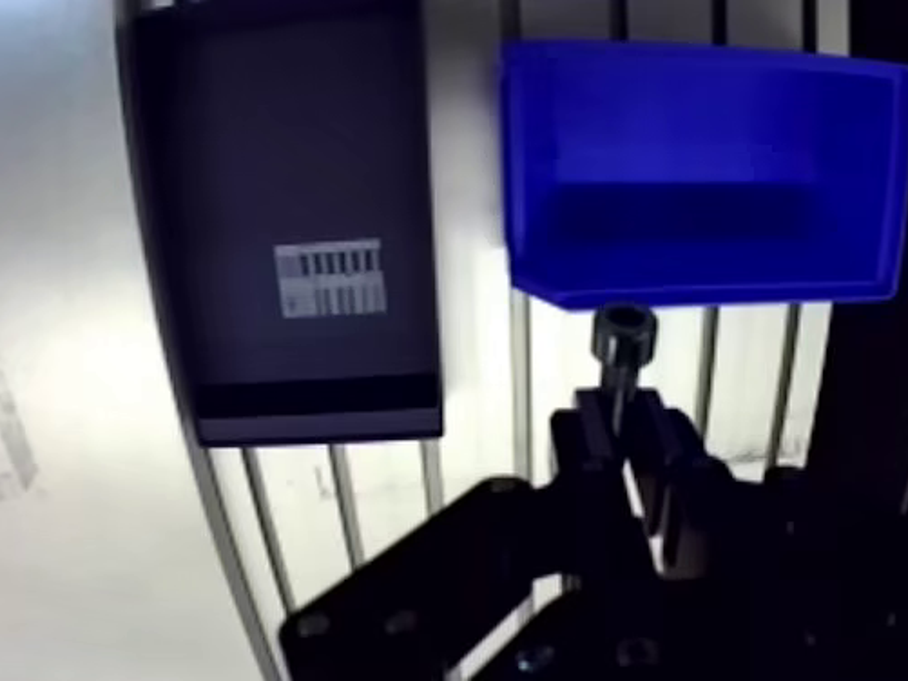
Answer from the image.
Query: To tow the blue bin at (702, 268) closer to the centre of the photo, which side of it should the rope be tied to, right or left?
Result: Left.
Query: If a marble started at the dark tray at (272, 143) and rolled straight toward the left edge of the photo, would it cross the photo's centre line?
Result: No.
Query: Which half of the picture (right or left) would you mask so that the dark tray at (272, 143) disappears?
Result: Left.
